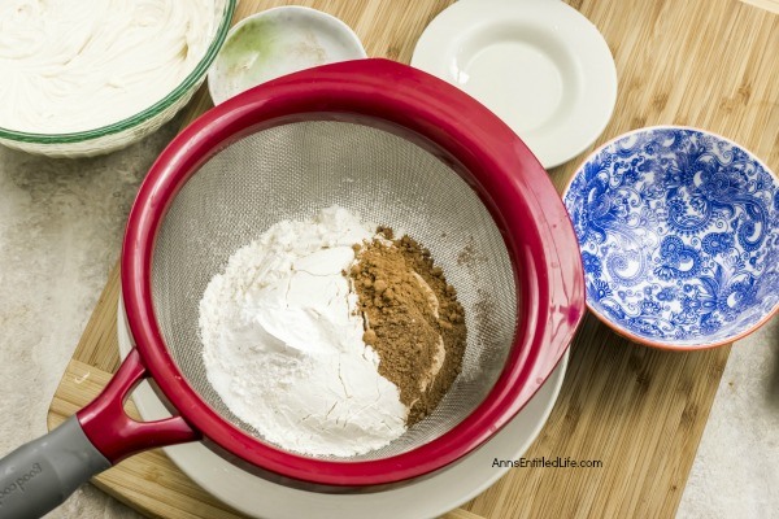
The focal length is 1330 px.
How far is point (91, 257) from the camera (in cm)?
75.9
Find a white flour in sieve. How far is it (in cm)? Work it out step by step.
Location: (299, 341)
Endpoints: (268, 230), (333, 453)
Size in the image = √((333 − 268)² + (453 − 230)²) = 232 px
Real size ≈ 11.2 cm
Distance from the camera = focal length × real size ÷ size in the image = 1330 × 11.2 ÷ 232 = 64.2 cm
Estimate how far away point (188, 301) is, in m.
0.666
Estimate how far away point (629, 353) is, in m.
0.723
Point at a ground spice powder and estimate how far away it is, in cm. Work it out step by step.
Location: (410, 321)
Endpoints: (382, 227), (431, 411)
Size in the image = √((431 − 382)² + (411 − 227)²) = 190 px
Real size ≈ 9.3 cm
Distance from the camera = focal length × real size ÷ size in the image = 1330 × 9.3 ÷ 190 = 65.1 cm
